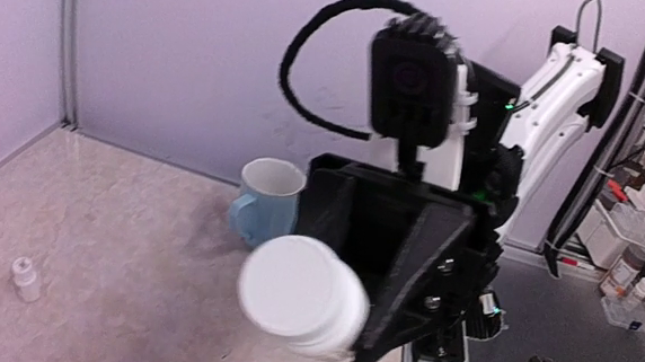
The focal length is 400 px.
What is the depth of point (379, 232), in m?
0.193
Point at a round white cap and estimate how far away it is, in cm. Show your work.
Position in the image: (289, 296)
Edges: (280, 237), (297, 339)
Apparent span = √((297 - 280)² + (339 - 237)²) = 103 px
Actual span ≈ 2.8 cm
Distance from the camera = focal length × actual span / apparent span = 400 × 2.8 / 103 = 10.9 cm
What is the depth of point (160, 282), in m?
0.446
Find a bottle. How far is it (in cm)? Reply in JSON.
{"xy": [642, 288], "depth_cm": 63.1}
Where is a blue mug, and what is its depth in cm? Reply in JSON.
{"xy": [264, 211], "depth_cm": 48.2}
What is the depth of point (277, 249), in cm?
10.8
